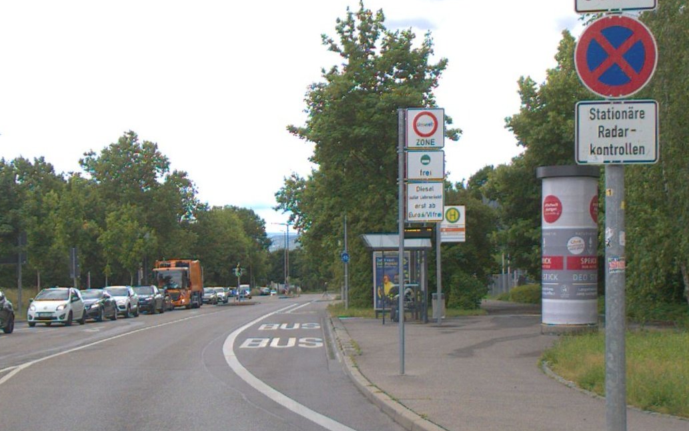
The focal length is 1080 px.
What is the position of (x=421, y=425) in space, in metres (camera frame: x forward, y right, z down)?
(10.54, 0.75, 1.97)

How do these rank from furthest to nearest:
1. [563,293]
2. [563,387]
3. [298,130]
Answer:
[298,130], [563,293], [563,387]

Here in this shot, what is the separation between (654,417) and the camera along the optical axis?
11.9m

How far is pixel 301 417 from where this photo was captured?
468 inches

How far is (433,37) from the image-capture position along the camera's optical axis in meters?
42.7

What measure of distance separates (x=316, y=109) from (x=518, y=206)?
10.2 metres

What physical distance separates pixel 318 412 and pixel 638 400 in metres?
3.88

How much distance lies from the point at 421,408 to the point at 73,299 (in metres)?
32.1

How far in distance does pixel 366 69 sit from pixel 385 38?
221 centimetres

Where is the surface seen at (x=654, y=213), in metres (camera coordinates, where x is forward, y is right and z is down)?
(23.68, 6.71, -0.04)

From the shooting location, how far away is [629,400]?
43.6 ft

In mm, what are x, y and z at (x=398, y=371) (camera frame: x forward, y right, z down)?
(16939, 846, 2352)

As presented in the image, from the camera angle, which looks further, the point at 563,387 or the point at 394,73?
the point at 394,73

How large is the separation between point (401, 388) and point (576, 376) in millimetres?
3382

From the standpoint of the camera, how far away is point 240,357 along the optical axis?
2207cm

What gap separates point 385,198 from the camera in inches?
1681

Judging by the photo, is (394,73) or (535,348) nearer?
(535,348)

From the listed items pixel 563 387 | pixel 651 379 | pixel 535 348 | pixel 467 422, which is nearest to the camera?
pixel 467 422

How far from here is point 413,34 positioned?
41403 mm

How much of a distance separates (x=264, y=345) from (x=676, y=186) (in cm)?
988

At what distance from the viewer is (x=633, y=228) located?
23.9 meters

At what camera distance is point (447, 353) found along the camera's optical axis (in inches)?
818

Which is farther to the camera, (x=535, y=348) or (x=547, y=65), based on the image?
(x=547, y=65)
